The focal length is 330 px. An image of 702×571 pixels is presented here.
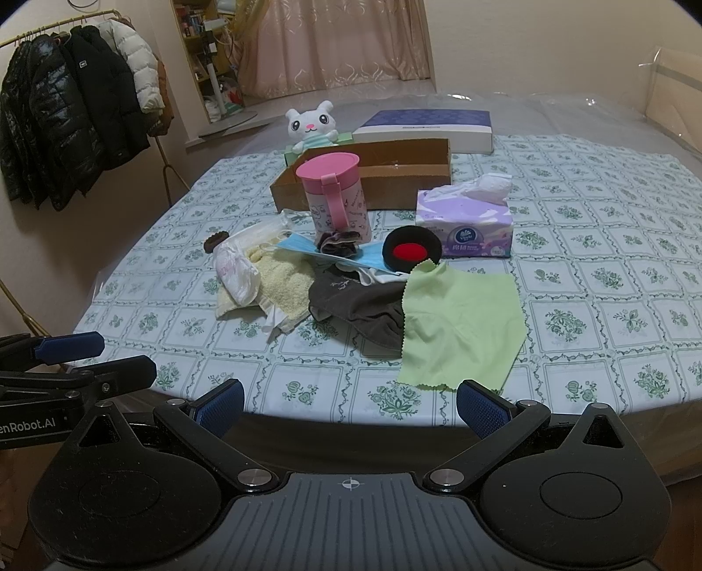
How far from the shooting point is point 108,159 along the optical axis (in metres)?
0.874

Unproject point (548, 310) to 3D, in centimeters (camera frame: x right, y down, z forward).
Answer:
(24.0, 0.9, 34.8)

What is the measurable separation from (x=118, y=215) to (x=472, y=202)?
1.619 m

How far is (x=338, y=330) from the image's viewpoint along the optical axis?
39.7 centimetres

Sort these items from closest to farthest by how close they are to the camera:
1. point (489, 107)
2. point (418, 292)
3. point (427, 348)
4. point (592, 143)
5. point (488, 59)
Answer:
point (427, 348) < point (418, 292) < point (592, 143) < point (489, 107) < point (488, 59)

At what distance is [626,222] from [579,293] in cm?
26.1

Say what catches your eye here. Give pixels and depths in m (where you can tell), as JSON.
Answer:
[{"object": "open cardboard box", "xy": [382, 173]}, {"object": "dark grey garment", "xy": [356, 303], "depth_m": 0.363}, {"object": "green cloth", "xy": [456, 325], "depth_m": 0.364}, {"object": "tissue pack", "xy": [465, 226], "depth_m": 0.410}, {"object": "blue face mask", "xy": [307, 248], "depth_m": 0.468}, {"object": "pink-lidded cup", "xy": [336, 195], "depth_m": 0.433}]

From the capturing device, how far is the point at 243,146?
1102mm

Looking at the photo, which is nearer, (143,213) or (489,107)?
(489,107)

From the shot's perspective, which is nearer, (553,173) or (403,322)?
(403,322)

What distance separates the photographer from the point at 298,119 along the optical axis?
748mm

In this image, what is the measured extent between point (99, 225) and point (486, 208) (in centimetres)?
159.0

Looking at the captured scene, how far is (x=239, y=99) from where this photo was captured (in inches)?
79.34

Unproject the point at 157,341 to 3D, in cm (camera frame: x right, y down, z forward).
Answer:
(-29.9, 6.0, 44.1)

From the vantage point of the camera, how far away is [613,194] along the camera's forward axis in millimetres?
495

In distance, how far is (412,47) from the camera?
1.644 meters

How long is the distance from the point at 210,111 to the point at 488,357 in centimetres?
226.0

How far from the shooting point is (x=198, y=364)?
15.60 inches
